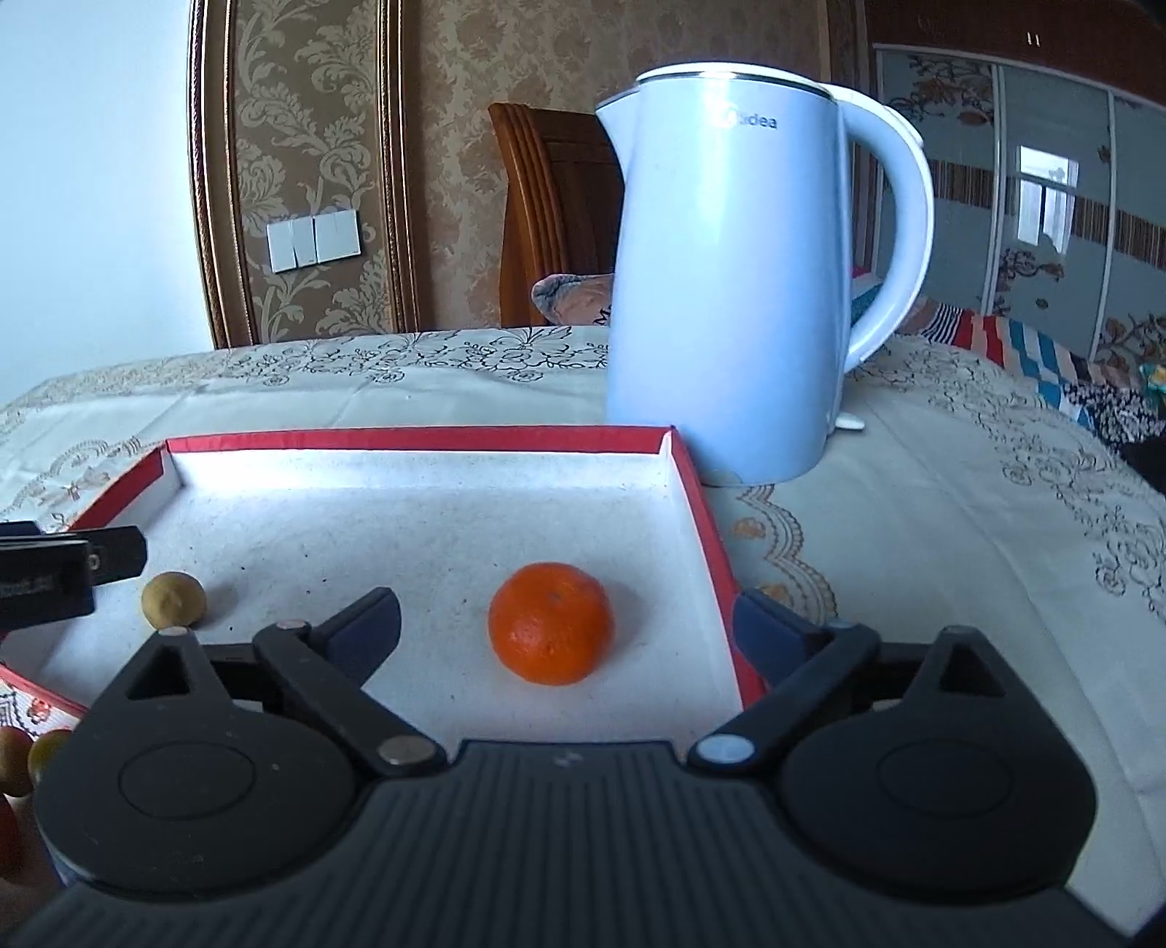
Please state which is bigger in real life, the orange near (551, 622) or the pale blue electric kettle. the pale blue electric kettle
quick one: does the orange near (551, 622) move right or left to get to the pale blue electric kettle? right
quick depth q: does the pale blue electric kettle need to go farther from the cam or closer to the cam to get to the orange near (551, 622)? closer
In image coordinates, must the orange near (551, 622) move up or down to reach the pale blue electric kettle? up
